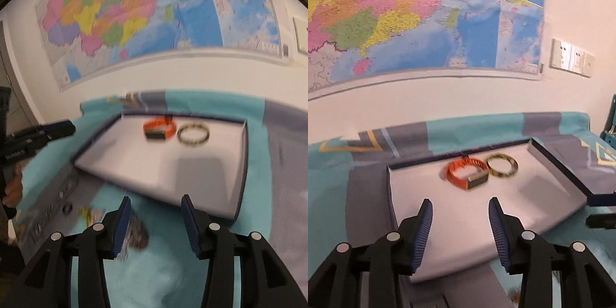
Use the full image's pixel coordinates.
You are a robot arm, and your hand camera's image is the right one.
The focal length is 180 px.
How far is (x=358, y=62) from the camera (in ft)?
0.801

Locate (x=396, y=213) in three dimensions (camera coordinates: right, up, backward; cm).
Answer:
(-9.2, -8.3, -22.4)

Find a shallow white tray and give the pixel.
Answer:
[558, 164]

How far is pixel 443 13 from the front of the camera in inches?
9.80

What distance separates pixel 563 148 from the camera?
390mm

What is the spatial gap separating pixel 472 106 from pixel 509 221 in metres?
0.331

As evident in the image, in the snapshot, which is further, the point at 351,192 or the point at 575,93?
the point at 575,93

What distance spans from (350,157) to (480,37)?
36.7 cm

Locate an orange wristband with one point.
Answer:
(458, 172)

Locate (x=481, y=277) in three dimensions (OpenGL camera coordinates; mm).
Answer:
(22, -139, -161)

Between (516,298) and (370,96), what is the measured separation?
0.390 metres

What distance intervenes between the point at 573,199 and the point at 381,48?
438 mm

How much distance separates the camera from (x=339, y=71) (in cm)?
23.7

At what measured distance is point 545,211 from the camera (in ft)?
0.787

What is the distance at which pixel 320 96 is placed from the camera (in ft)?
0.794

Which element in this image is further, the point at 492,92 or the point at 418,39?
the point at 492,92

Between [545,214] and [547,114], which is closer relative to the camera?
[545,214]

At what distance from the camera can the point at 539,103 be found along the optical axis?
1.494 ft

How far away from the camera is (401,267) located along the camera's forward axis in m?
0.060
